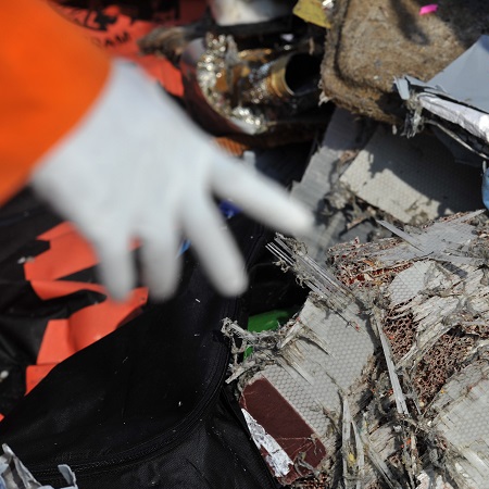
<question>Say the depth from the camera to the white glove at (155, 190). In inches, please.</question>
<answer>Estimated at 30.7 inches.</answer>
